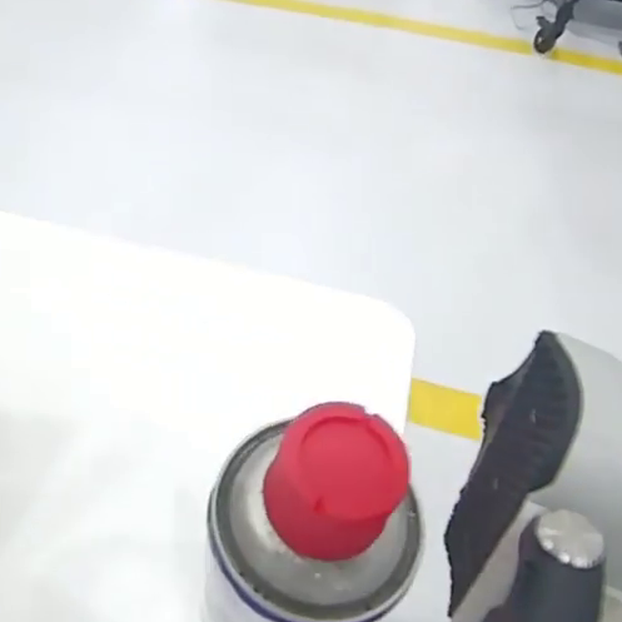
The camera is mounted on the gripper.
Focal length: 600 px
Prompt: Tell me the width of the cap in the real world. Report lengths in m.
Response: 0.030

Prompt: Length of the straight line joining the cap @ (337, 471) and the spray can @ (316, 531), in m?
Response: 0.016

Prompt: How far does the camera sit from the cap, in m?
Response: 0.140

